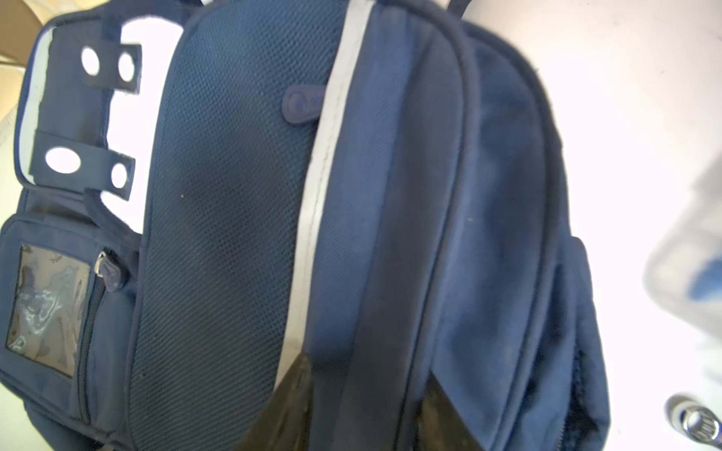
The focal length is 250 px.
What's the z-distance of the spot at pixel (655,18) from the camera? Use cm. Round it. 20cm
Tell me how far it is between the spot at pixel (655,18) and the spot at pixel (80,191). Use cm. Round it. 44cm
Estimate the distance that separates the spot at pixel (478,110) and the spot at pixel (142,241). Use cm. Round it. 16cm
Please tell me the depth of the spot at pixel (644,316) as seen from the camera. Use cm. Round it. 18cm
